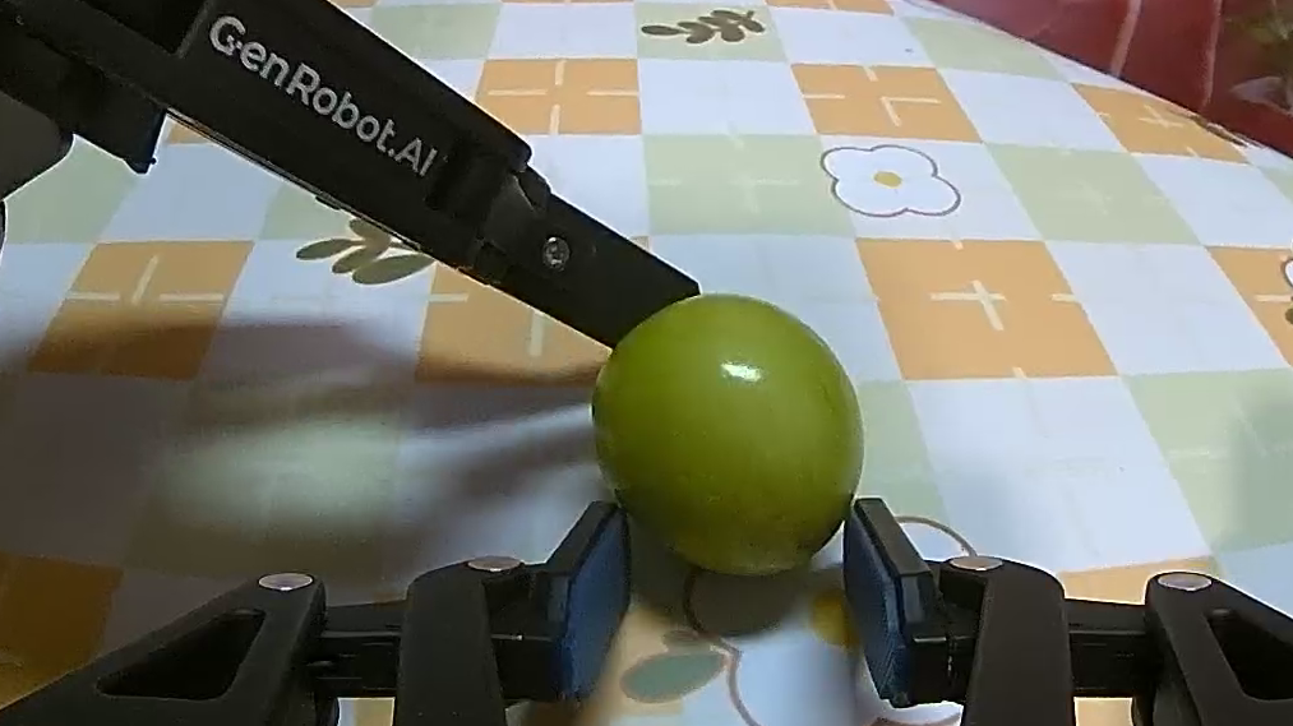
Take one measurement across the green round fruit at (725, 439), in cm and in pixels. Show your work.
Actual span ≈ 3.7 cm
Endpoints: (653, 531), (811, 331)
Span in the image = sqrt((811 - 653)^2 + (531 - 331)^2) = 255 px
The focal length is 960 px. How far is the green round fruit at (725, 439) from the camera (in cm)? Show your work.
Depth = focal length * actual span / span in the image = 960 * 3.7 / 255 = 13.9 cm
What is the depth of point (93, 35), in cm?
7.4
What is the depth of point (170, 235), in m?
0.237
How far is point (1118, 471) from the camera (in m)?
0.191
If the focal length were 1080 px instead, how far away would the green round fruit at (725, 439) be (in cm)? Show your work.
Depth = focal length * actual span / span in the image = 1080 * 3.7 / 255 = 15.7 cm
